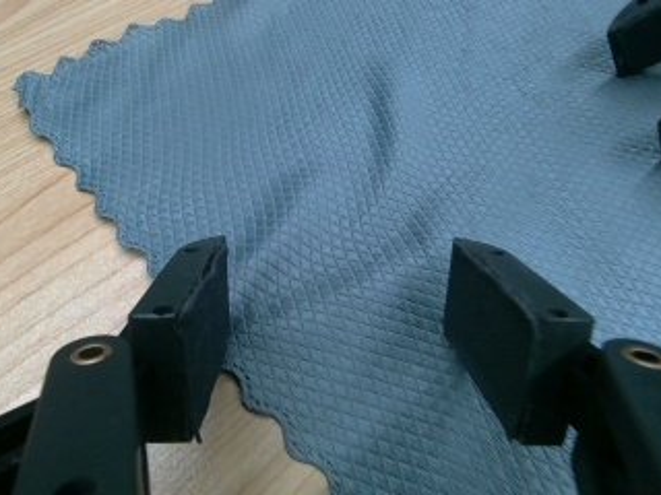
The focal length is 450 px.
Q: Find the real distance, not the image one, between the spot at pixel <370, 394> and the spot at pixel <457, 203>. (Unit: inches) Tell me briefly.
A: The spot at pixel <370, 394> and the spot at pixel <457, 203> are 2.4 inches apart.
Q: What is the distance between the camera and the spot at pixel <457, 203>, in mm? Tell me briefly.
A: The range from the camera to the spot at pixel <457, 203> is 130 millimeters.
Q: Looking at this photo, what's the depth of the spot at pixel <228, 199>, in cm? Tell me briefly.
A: The distance between the lens and the spot at pixel <228, 199> is 12.6 centimeters.
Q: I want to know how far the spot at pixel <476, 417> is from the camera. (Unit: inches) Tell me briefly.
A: The spot at pixel <476, 417> has a depth from the camera of 3.9 inches.
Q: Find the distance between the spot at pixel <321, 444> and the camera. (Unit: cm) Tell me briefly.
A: The spot at pixel <321, 444> is at a depth of 9.5 centimeters.
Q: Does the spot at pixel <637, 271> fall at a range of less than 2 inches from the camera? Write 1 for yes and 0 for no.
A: 0
